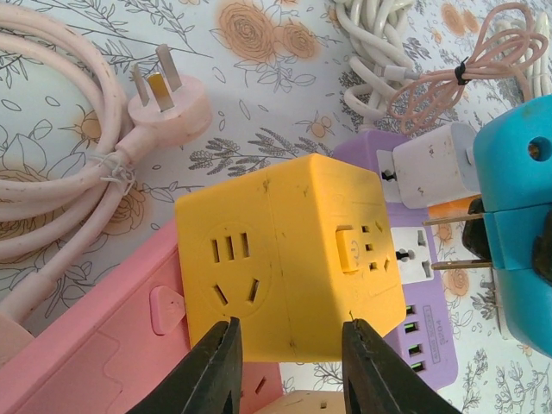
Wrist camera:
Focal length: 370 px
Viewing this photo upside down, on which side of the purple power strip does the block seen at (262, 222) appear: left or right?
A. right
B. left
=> A
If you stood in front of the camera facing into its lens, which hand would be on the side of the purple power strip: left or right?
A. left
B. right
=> A
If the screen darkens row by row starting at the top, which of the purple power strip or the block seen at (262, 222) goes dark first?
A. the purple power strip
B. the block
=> A
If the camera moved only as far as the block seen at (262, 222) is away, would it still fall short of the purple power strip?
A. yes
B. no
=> A
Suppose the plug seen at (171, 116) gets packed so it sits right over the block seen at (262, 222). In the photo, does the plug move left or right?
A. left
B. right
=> B
